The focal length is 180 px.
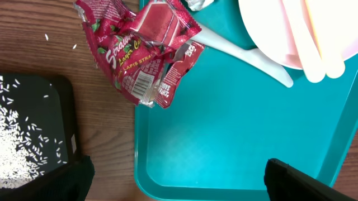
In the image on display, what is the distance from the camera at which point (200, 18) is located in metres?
0.21

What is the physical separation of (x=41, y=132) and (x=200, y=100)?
215 mm

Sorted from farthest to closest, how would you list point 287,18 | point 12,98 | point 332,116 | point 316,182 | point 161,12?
point 332,116
point 12,98
point 287,18
point 161,12
point 316,182

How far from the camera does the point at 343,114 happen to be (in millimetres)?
257

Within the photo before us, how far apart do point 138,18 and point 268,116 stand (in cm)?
20.8

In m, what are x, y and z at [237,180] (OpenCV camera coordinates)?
(0.090, 0.124, 0.280)

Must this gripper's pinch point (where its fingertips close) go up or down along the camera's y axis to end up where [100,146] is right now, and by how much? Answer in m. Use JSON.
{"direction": "down", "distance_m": 0.031}

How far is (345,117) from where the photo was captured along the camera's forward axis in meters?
0.26

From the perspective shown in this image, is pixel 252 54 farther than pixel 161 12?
Yes

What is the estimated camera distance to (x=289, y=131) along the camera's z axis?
26.1cm

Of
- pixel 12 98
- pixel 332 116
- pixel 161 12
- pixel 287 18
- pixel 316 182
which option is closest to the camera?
pixel 316 182

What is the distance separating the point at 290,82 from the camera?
9.24 inches

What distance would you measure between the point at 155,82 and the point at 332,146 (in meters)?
0.28

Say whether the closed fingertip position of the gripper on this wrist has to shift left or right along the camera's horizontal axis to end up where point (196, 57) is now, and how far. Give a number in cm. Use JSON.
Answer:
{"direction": "right", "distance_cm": 2.1}

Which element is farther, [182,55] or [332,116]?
[332,116]

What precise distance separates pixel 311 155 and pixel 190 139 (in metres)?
0.19

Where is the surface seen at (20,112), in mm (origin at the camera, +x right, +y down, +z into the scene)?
(-202, 14, 228)

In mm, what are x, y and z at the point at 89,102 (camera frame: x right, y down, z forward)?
(-116, 3, 235)

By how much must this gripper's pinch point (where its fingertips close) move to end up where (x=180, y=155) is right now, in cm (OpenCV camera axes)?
(0.3, 4.5, 16.7)

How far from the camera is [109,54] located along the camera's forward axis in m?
0.16

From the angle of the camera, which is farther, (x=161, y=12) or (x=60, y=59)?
(x=60, y=59)

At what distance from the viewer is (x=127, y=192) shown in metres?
0.28

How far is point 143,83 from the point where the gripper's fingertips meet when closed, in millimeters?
118

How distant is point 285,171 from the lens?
3.12 inches

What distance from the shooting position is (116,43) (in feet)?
0.51

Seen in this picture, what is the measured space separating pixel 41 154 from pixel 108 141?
3.62 inches

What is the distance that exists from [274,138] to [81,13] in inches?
10.80
